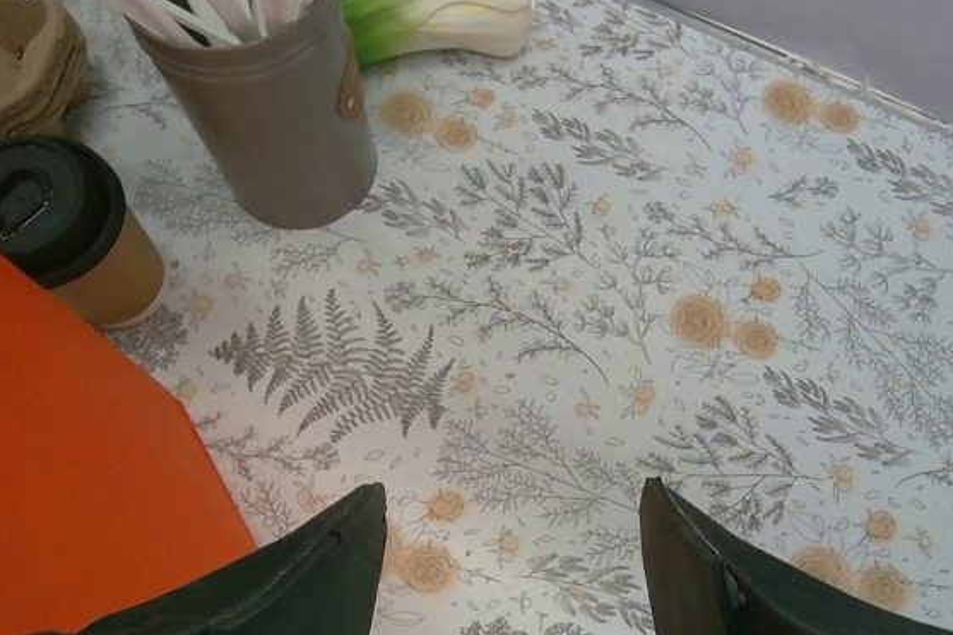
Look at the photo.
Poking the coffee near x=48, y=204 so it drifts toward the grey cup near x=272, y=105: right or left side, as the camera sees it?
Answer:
left
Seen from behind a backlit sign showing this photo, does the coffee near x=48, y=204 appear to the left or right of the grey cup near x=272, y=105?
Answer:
right
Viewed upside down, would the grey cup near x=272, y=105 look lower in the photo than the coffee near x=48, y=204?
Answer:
yes
